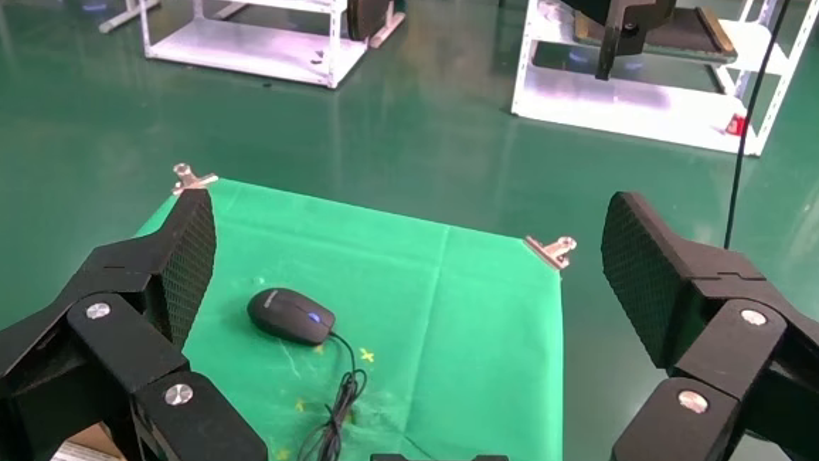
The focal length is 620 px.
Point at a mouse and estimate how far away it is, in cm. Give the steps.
Pixel: (288, 317)
Opposite edges: (253, 298), (328, 335)
Size in pixels = √((328 − 253)² + (335 − 298)²) = 84 px
Real size ≈ 9.8 cm
Depth = focal length × real size / size in pixels = 620 × 9.8 / 84 = 72.3 cm
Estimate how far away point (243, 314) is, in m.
0.747
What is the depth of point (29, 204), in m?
1.984
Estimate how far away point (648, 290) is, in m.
0.135
